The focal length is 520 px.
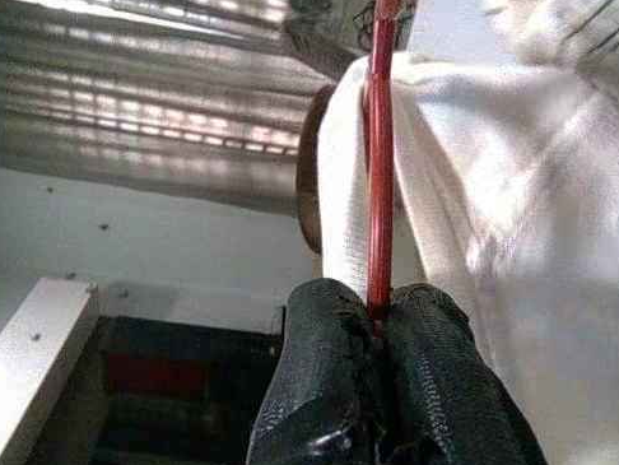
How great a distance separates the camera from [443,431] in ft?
0.191

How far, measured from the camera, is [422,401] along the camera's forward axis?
0.063 meters

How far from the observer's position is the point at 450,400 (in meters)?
0.062

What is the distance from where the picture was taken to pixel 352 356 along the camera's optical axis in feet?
0.216

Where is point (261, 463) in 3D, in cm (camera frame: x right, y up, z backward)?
(-0.5, -2.6, -5.8)

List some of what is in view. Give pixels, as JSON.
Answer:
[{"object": "red hanger", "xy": [384, 143]}]

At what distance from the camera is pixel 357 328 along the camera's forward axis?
0.242ft

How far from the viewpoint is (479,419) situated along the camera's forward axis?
0.194ft

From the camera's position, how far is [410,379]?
0.067 metres

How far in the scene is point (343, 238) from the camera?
0.118m
